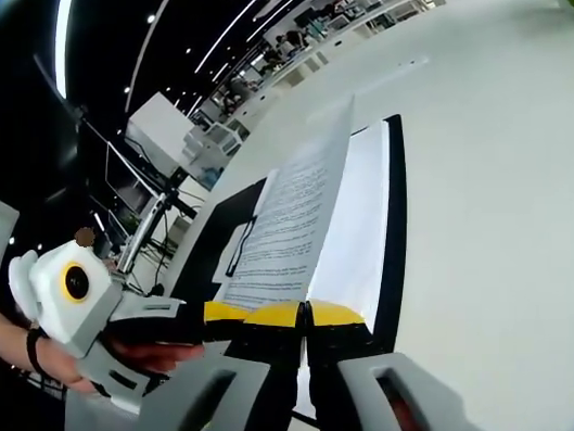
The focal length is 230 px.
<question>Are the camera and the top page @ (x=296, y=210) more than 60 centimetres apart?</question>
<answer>no</answer>
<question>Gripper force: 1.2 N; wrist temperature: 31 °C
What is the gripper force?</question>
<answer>The gripper force is 1.2 N.</answer>
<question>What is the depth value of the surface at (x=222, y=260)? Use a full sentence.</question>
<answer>The picture puts the surface at (x=222, y=260) at a depth of 34.9 centimetres.</answer>
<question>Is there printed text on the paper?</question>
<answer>Yes, there is</answer>
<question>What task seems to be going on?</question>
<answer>Turning a page in a folder</answer>
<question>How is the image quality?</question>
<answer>The image is somewhat soft, with a bright tabletop and a dark ceiling.</answer>
